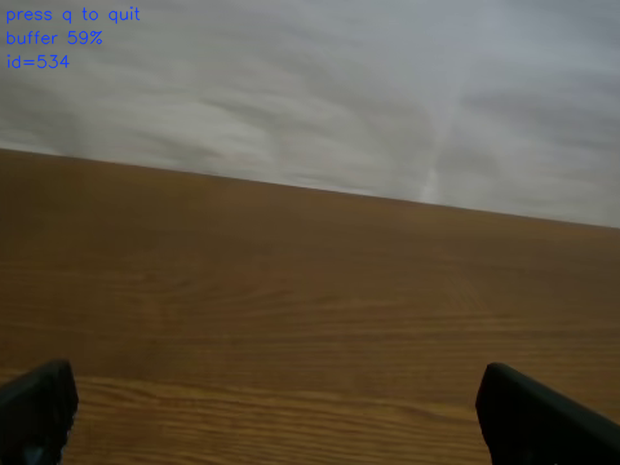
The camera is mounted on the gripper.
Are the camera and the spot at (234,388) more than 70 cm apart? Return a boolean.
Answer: False
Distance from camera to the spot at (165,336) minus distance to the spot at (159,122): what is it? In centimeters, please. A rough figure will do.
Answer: -25 cm.
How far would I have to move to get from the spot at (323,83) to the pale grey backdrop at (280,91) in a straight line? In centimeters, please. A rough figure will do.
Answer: 6 cm.
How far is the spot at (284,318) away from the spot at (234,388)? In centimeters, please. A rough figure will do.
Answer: 9 cm.
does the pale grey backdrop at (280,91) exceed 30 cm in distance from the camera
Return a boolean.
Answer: True
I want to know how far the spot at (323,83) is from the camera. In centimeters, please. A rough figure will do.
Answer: 58 cm.
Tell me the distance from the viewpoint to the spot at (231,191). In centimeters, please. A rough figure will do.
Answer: 59 cm.
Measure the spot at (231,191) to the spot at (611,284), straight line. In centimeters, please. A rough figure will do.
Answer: 51 cm.
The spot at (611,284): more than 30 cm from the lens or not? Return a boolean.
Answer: True
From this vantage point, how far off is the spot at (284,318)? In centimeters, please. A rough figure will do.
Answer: 38 cm.
